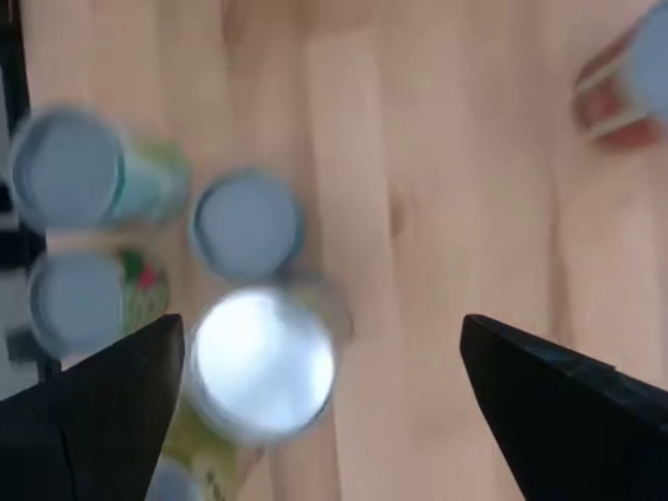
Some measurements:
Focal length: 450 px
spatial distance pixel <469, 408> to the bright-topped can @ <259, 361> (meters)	0.15
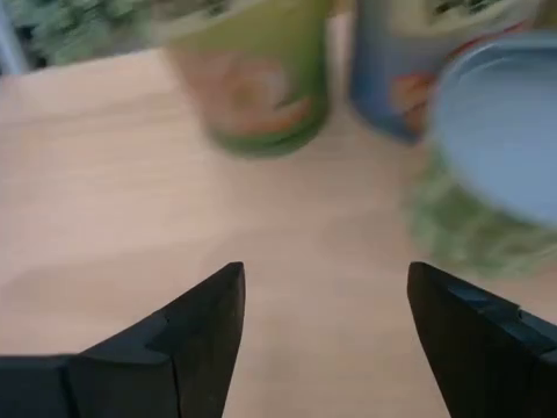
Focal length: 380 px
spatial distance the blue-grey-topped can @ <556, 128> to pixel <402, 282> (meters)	0.07
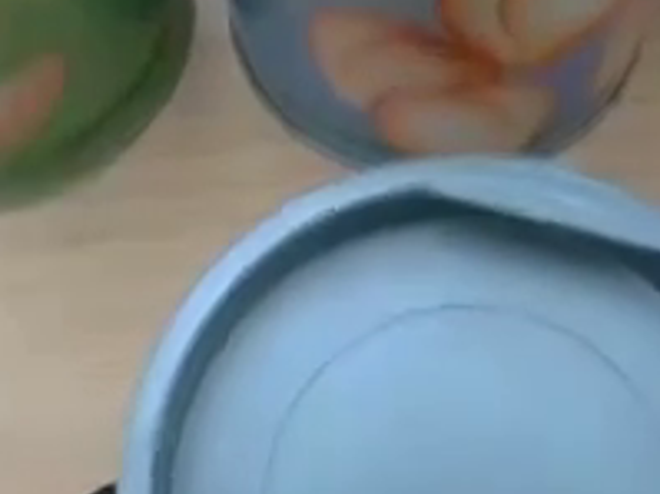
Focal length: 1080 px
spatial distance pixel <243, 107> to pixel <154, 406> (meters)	0.09
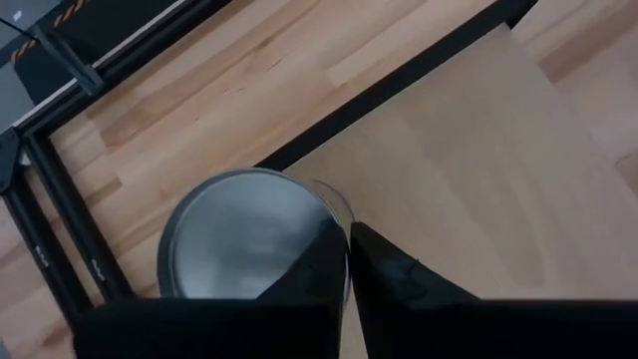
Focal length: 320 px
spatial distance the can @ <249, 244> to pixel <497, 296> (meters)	0.16
